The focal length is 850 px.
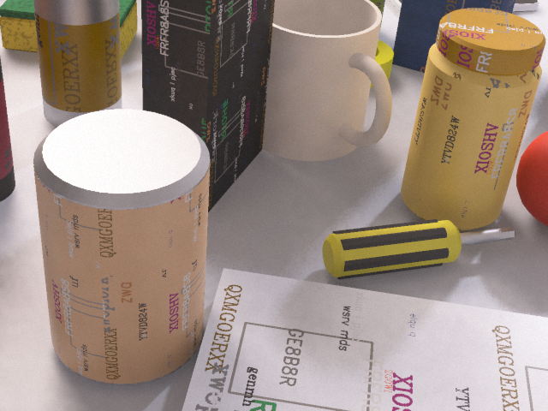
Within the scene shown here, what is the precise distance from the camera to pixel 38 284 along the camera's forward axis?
0.450 metres

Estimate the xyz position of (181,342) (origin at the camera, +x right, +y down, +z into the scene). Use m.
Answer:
(-0.043, 0.063, 0.396)

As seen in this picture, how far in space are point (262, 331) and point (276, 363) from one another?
2.1 cm

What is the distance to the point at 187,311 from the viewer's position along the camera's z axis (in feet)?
1.273

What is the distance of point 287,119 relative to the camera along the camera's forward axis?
21.72 inches

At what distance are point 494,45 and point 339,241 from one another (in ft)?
0.431

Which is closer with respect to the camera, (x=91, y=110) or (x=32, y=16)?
(x=91, y=110)

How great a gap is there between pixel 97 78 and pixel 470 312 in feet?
0.928

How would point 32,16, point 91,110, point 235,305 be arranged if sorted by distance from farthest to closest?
point 32,16 > point 91,110 > point 235,305

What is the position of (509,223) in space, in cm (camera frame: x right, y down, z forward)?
(14.6, 1.1, 52.9)

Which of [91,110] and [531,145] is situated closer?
[531,145]

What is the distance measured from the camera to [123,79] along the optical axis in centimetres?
63.8

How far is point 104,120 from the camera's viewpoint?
0.378 m

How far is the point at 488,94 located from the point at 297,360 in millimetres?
178

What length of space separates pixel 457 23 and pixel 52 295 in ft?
0.851

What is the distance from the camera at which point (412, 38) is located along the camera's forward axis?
67.5 centimetres

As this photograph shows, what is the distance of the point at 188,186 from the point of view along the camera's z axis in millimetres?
348

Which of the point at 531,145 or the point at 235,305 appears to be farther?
the point at 531,145

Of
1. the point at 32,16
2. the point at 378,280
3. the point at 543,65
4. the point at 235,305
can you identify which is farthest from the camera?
the point at 543,65

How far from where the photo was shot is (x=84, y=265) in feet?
1.161

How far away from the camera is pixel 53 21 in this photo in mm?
530

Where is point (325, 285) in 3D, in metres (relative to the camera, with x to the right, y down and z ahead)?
(0.027, 0.041, 0.440)

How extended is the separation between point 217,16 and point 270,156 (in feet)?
0.483
